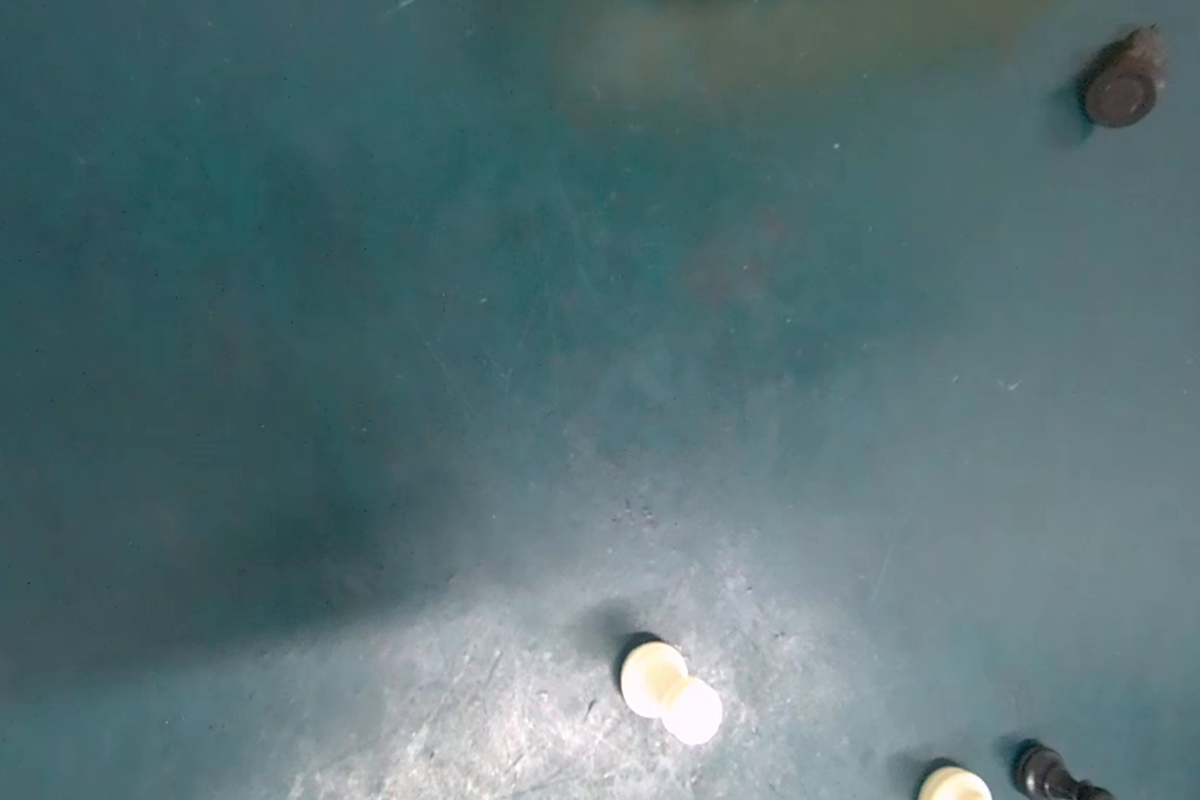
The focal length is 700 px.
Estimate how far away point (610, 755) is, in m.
0.18
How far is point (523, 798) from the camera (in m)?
0.17
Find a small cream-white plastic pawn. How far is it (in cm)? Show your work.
Position in the image: (665, 694)
Edges: (629, 654), (709, 738)
Size in pixels = √((709 − 629)² + (738 − 654)²) = 116 px
True size ≈ 2.6 cm
Distance from the camera = focal length × true size ÷ size in pixels = 700 × 2.6 ÷ 116 = 15.7 cm
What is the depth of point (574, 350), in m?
0.17
